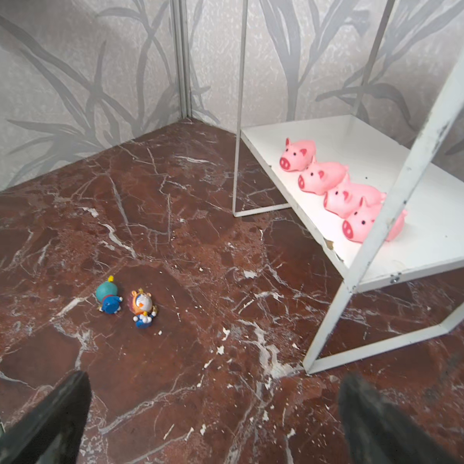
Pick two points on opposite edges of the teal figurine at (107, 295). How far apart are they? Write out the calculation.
Real span ≈ 4.4 cm
Endpoints: (102, 283), (115, 313)
Span in pixels = √((115 − 102)² + (313 − 283)²) = 33 px
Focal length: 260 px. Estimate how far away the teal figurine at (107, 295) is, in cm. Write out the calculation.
Depth = focal length × real span ÷ span in pixels = 260 × 4.4 ÷ 33 = 34.7 cm
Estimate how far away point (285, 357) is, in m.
0.325
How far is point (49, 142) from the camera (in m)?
0.681
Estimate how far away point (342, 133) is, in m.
0.388
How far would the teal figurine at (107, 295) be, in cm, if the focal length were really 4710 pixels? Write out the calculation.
Depth = focal length × real span ÷ span in pixels = 4710 × 4.4 ÷ 33 = 628.0 cm
